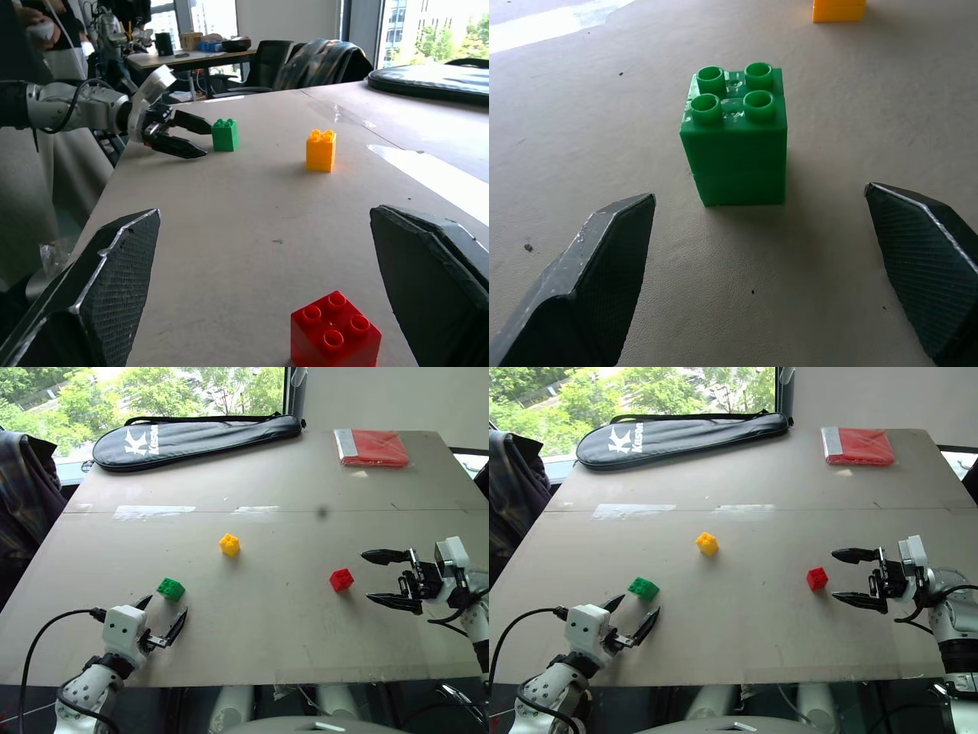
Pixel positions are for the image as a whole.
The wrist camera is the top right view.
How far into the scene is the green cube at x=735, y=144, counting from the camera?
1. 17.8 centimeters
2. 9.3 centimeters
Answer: 2. 9.3 centimeters
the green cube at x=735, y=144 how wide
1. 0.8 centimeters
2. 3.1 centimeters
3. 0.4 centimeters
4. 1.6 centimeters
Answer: 2. 3.1 centimeters
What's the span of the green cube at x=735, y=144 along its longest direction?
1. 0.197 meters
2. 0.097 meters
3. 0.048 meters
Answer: 3. 0.048 meters
